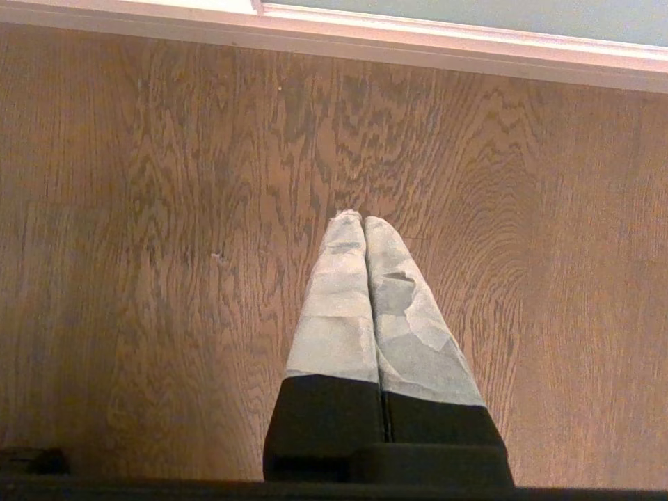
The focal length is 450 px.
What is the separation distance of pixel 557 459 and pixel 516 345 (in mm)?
165

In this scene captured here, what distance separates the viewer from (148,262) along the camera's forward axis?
55.0cm

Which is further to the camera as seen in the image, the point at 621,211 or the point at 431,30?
the point at 621,211

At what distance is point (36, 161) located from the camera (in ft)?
1.772

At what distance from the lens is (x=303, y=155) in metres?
0.557

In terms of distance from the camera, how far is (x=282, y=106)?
554 millimetres

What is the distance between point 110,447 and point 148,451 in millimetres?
49

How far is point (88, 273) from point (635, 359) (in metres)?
0.713

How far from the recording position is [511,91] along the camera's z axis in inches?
22.35

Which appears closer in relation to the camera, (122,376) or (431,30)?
(431,30)

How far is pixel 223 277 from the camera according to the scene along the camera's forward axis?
55.5cm

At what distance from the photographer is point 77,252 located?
545mm

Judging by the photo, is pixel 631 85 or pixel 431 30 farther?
pixel 631 85

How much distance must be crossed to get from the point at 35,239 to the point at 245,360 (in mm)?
302

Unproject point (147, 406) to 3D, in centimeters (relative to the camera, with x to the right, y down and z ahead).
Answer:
(-23.6, 19.6, 55.4)

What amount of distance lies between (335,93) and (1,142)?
0.419 meters

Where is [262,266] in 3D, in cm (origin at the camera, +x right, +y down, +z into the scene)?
(-9.0, 1.9, 55.7)

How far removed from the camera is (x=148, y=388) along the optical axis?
0.554 m

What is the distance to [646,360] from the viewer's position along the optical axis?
23.53 inches

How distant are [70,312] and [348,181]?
15.09 inches

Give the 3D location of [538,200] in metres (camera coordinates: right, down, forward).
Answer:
(0.259, -0.064, 0.575)
